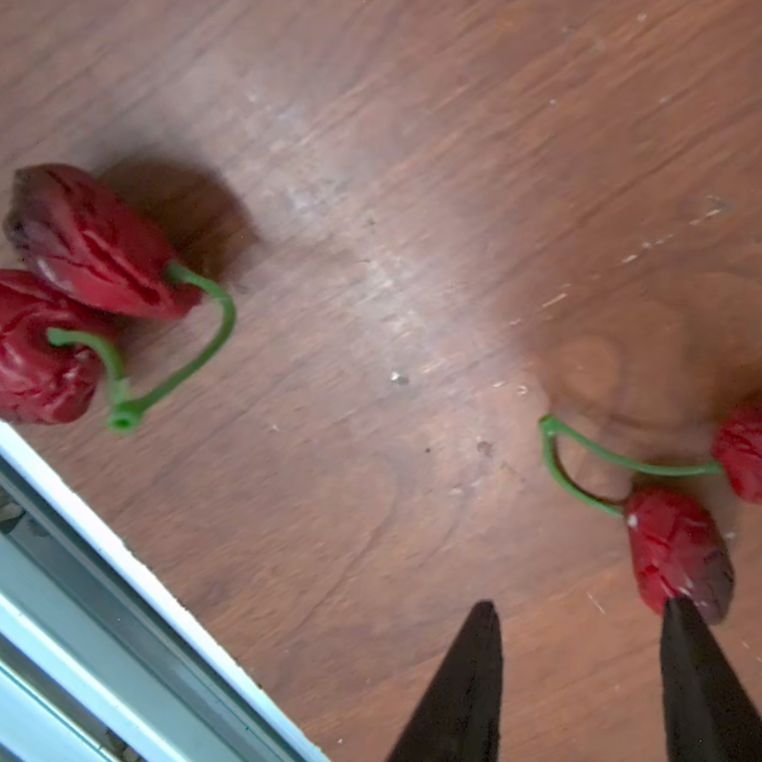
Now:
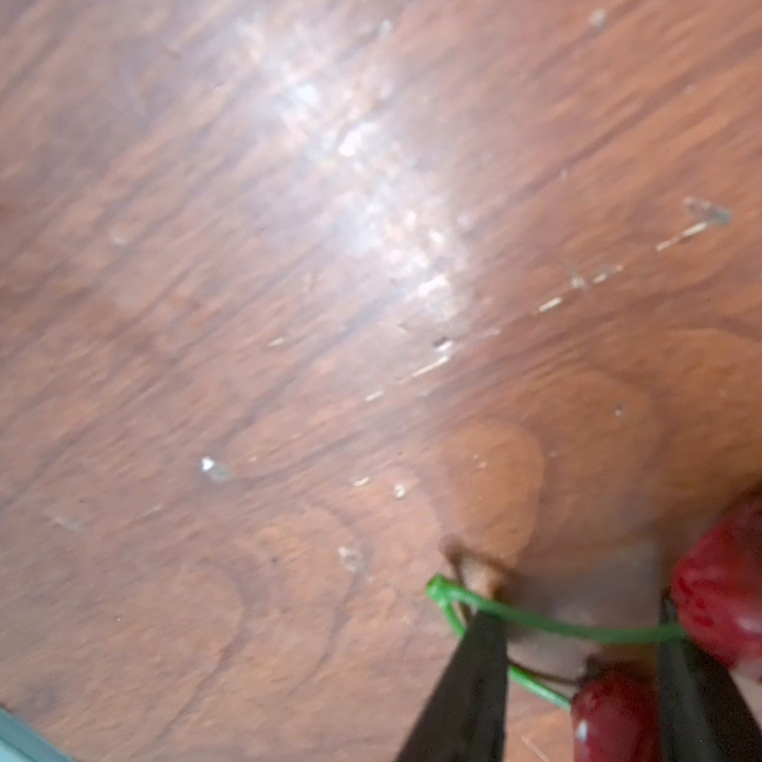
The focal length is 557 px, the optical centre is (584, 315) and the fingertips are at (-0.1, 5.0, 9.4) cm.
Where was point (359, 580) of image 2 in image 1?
[486, 462]
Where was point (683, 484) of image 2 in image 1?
[705, 375]
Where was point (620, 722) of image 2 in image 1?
[661, 509]
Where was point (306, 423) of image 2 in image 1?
[467, 343]
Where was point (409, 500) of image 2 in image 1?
[529, 396]
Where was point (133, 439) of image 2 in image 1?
[345, 360]
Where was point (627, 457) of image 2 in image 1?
[671, 356]
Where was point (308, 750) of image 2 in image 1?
[421, 623]
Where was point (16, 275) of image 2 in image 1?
[295, 246]
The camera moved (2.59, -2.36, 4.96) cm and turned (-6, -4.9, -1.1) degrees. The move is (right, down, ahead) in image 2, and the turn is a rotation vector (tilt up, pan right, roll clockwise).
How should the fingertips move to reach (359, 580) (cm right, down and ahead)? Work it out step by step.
Same point in image 1: (486, 462)
Lens distortion: small
Corrected for the turn = (486, 462) rotated by (6, 4.9, 1.1) degrees = (534, 398)
Shift in y = 398 − 580 = -182 px
Pixels from centre = 398 − 315 = 83 px
Depth = (focal length × move down − pixels from centre × move ahead) / shift = (557 × (-2.36) − 83 × 4.96) / (-182) = (-1314.52 − 411.68) / (-182) = -1726.2 / (-182) = 9.5 cm
Right of the camera ≈ -3.8 cm
Down from the camera ≈ 4.2 cm
Offset = (right, down, depth) − fingertips = (-3.8, 4.2, 9.5) − (-0.1, 5.0, 9.4) = (-3.7, -0.8, 0.1) cm
Between the fingers? maybe
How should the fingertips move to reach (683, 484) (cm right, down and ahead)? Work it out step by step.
Same point in image 1: (705, 375)
Lens distortion: small
Corrected for the turn = (705, 375) rotated by (6, 4.9, 1.1) degrees = (754, 320)
Shift in y = 320 − 484 = -164 px
Pixels from centre = 320 − 315 = 5 px
Depth = (focal length × move down − pixels from centre × move ahead) / shift = (557 × (-2.36) − 5 × 4.96) / (-164) = (-1314.52 − 24.8) / (-164) = -1339.32 / (-164) = 8.2 cm
Right of the camera ≈ 1.4 cm
Down from the camera ≈ 2.3 cm
Offset = (right, down, depth) − fingertips = (1.4, 2.3, 8.2) − (-0.1, 5.0, 9.4) = (1.5, -2.7, -1.2) cm
Between the fingers? no
